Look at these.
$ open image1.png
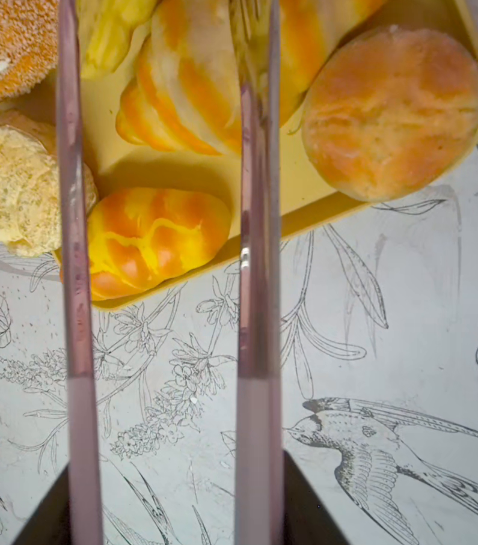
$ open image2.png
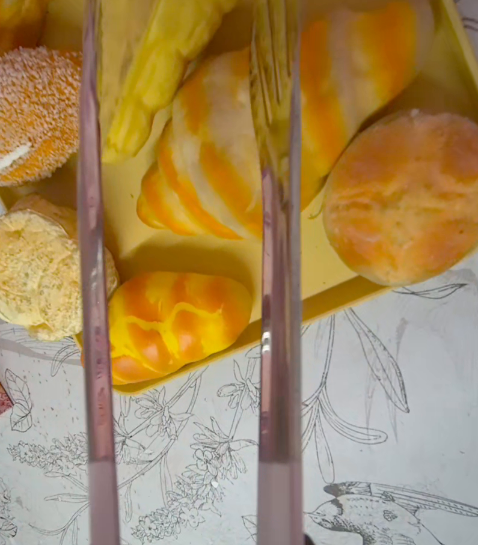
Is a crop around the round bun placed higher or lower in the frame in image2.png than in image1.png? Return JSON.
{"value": "lower"}
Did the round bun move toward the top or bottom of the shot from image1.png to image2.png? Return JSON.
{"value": "bottom"}
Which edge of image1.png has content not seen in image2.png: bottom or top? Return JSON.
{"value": "bottom"}
